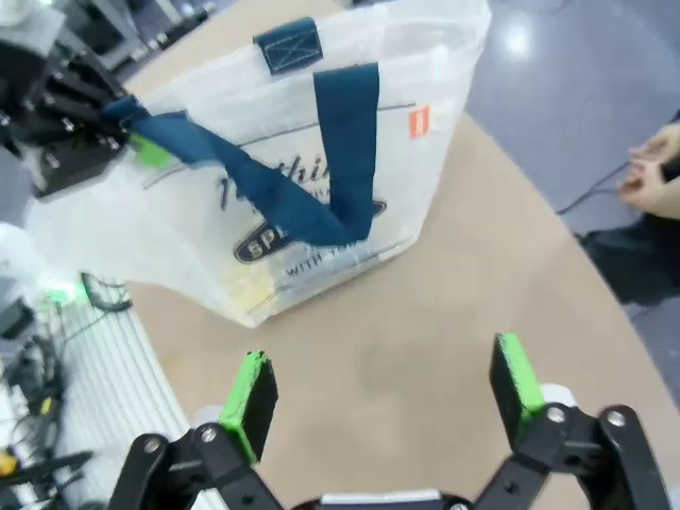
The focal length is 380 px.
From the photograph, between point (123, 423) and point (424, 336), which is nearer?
point (424, 336)

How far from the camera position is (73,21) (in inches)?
65.45

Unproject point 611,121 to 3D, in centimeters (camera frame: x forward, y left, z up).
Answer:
(138.1, -124.8, 65.4)

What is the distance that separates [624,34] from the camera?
1448mm

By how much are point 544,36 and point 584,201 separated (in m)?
0.92

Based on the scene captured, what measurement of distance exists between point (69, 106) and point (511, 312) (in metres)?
0.49

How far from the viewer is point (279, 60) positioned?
0.20 meters

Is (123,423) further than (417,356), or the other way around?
(123,423)

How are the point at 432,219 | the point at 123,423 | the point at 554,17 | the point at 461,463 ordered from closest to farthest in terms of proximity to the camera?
the point at 461,463, the point at 432,219, the point at 123,423, the point at 554,17

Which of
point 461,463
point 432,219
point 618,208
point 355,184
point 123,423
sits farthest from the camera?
point 618,208

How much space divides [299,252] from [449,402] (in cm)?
26.3

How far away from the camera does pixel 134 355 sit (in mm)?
687

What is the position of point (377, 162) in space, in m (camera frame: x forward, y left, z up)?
(0.305, -0.030, 0.082)

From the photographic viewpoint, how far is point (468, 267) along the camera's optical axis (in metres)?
0.48

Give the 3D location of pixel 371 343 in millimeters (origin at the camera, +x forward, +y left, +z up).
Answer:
(481, -38, -102)

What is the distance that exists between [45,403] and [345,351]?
0.77 m

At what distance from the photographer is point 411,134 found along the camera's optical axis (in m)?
0.30

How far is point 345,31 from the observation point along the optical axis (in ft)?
0.68

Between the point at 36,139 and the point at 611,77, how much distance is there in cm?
215.3

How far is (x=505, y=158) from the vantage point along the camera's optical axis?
502mm

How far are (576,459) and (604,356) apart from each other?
45.4 cm

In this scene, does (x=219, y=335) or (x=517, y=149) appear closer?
(x=219, y=335)

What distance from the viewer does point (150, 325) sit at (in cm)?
54.5
